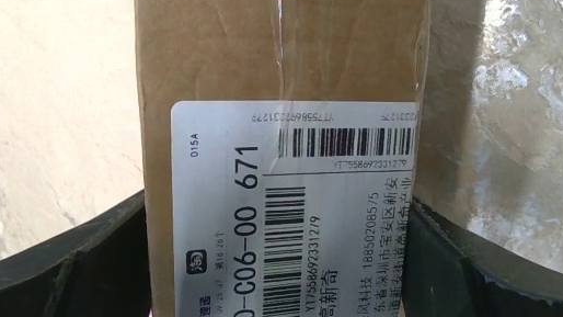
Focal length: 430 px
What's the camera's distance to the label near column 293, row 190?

11.4 cm.

